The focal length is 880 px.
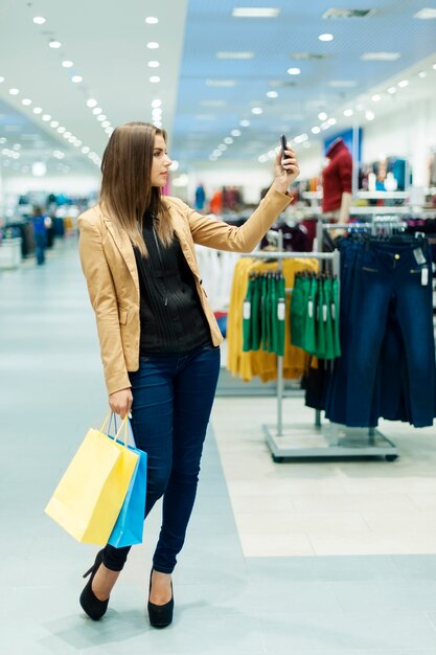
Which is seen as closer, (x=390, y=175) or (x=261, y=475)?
(x=261, y=475)

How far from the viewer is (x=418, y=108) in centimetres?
1847

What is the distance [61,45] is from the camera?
11922 mm

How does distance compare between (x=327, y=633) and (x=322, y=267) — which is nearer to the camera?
(x=327, y=633)

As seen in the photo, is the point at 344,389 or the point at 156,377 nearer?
the point at 156,377

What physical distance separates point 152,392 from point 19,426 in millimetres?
2974

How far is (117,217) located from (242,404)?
3.55 meters

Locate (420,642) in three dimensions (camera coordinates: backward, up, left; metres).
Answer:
(-2.68, -0.97, -0.62)

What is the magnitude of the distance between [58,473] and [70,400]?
5.54ft

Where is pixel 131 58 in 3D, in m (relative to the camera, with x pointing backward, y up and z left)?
(-12.94, 3.98, 1.28)

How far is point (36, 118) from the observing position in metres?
22.1

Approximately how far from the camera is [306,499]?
13.2 ft

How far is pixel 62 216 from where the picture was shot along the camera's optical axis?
3388 centimetres

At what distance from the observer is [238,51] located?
40.2 ft

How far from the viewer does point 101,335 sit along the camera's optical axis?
101 inches

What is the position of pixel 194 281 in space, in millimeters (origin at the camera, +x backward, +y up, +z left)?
(-2672, 139, 70)

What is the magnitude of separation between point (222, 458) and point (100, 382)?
85.6 inches

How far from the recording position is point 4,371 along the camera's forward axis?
7027 millimetres

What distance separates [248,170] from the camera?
40.9 metres

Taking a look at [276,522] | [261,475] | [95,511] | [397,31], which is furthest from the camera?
[397,31]

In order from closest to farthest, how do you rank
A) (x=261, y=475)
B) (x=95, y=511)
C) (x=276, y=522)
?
1. (x=95, y=511)
2. (x=276, y=522)
3. (x=261, y=475)

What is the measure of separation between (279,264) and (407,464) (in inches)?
49.1

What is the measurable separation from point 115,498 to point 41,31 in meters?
9.61
